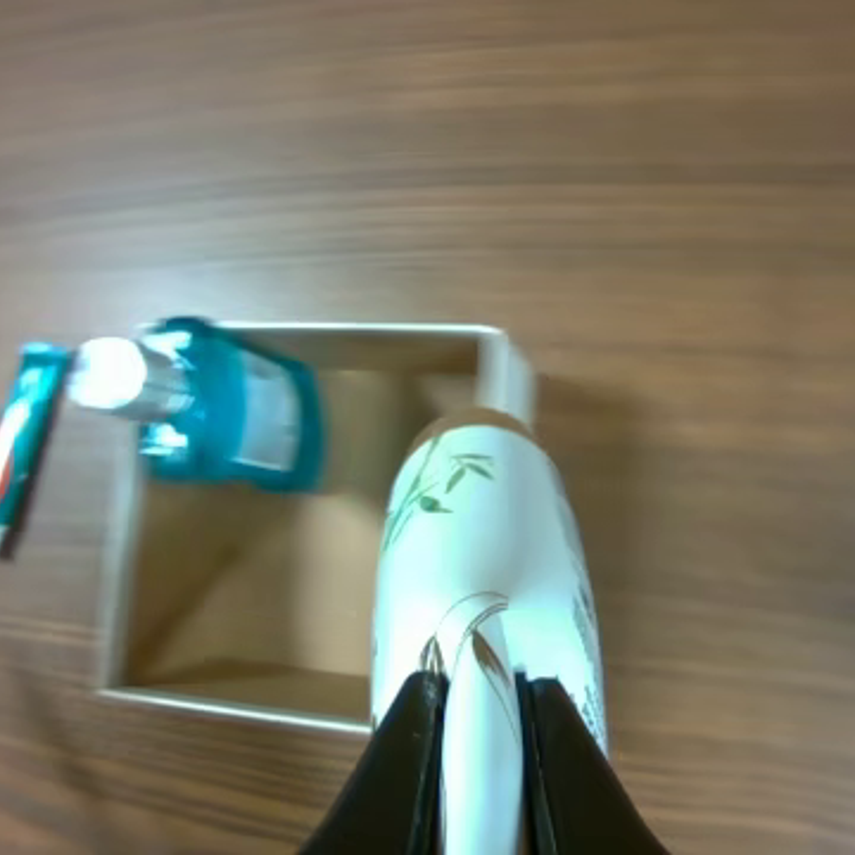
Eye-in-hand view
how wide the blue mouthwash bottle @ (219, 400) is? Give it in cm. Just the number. 7.4
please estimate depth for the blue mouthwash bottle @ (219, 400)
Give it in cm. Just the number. 35.5
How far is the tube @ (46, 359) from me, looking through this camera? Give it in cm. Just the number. 51.0
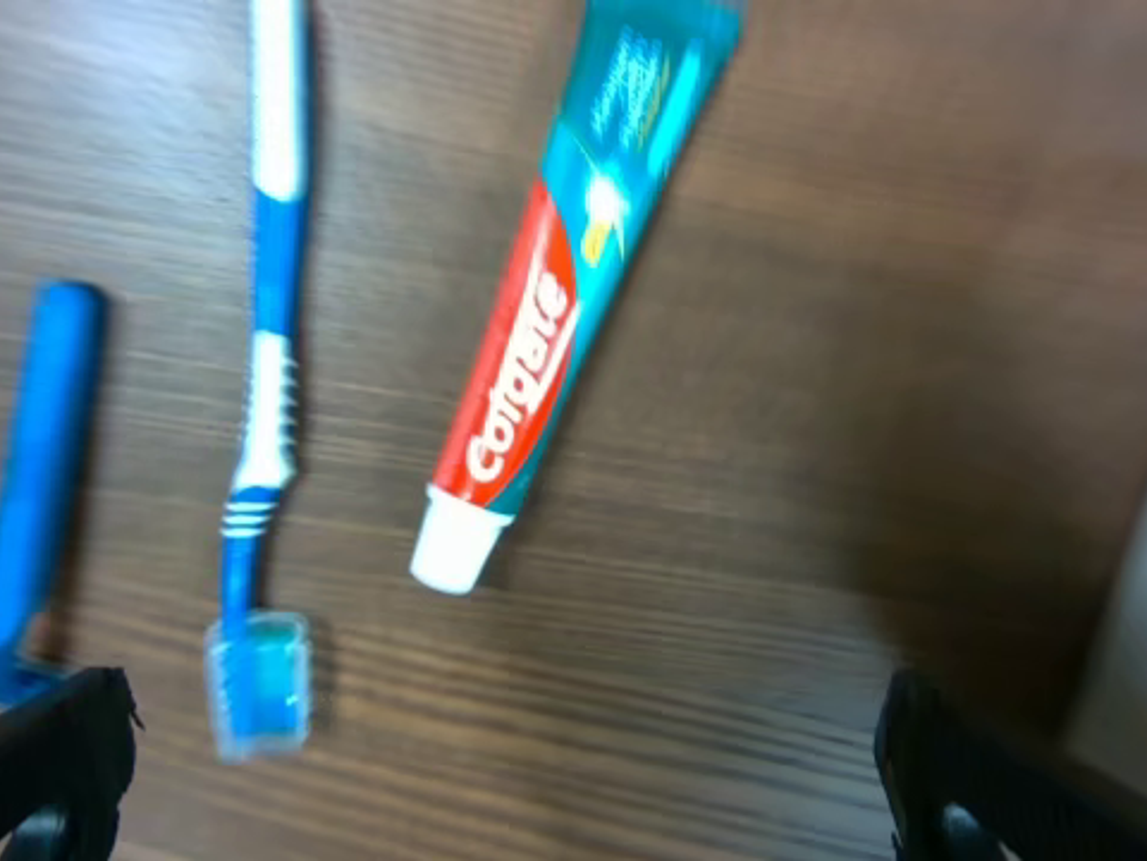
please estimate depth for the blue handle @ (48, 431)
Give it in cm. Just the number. 18.3
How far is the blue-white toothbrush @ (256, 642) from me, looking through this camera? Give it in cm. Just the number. 19.5
